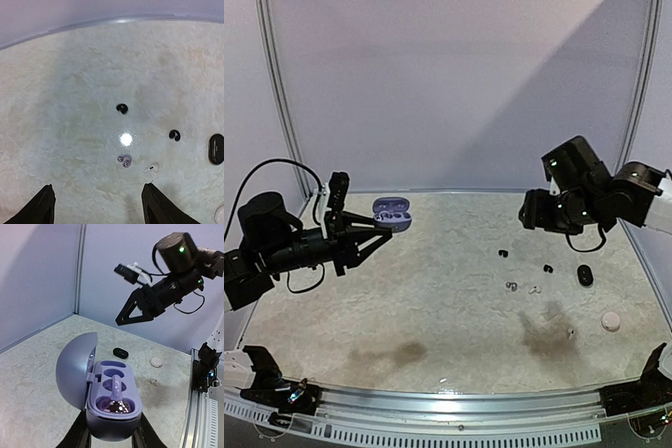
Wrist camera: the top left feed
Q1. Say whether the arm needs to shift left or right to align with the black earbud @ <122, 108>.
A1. My answer: right.

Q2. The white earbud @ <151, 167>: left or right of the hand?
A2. Right for the white earbud @ <151, 167>.

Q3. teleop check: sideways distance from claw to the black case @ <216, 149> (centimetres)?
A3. Probably 25 cm right.

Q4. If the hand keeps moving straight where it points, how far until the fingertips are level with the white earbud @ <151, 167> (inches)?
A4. Roughly 7 in ahead of the tips.

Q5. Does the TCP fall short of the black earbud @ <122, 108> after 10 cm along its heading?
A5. Yes.

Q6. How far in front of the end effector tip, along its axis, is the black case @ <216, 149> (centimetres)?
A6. 14 cm.

